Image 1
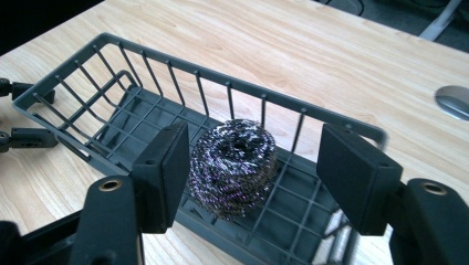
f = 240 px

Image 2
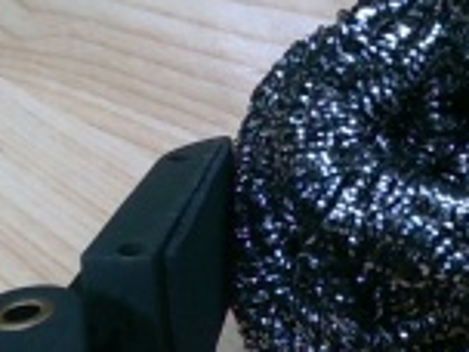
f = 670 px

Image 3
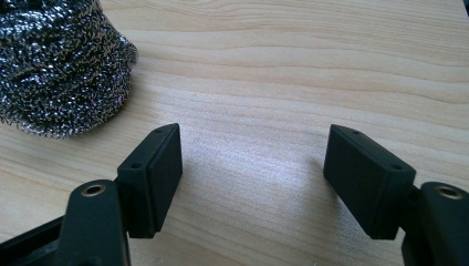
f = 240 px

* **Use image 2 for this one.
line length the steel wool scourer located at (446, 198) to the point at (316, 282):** 0.7 inches.
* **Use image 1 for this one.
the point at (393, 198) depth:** 2.7 inches.
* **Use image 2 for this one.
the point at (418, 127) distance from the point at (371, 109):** 0.2 inches.
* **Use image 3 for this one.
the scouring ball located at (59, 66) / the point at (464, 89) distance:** 7.8 inches.
